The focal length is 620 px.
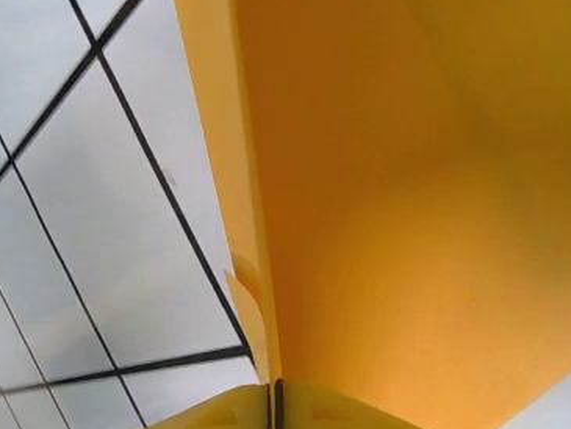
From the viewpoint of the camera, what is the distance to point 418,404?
0.131 m

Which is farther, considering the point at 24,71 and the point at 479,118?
the point at 24,71

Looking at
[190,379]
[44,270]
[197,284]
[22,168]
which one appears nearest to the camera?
[197,284]

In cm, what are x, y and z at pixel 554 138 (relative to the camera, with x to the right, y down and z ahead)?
(4.1, -1.2, 9.6)

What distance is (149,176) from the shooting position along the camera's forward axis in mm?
186

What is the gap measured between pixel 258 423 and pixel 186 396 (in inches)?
6.13

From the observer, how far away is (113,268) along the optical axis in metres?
0.227

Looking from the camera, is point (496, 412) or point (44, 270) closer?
point (496, 412)

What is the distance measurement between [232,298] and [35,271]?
0.483 feet

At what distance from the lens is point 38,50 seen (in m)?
0.205

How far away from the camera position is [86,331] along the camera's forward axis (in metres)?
0.267

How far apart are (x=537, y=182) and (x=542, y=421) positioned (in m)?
0.052

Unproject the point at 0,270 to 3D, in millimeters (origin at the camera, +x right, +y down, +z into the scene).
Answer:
(-150, 29, 320)

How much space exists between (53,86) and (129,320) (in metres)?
0.090

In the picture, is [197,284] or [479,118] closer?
[479,118]

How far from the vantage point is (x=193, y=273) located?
19.0cm

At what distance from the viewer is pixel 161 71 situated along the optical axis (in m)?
0.163

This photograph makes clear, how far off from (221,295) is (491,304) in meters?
0.091

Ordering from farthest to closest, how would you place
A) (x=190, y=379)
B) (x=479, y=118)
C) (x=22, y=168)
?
(x=22, y=168)
(x=190, y=379)
(x=479, y=118)

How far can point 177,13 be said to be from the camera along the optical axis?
149 mm

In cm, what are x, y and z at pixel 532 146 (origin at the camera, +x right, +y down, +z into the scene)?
(3.9, -1.1, 9.8)

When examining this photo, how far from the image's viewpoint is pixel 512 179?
0.101 metres

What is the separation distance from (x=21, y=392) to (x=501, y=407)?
1.104 ft
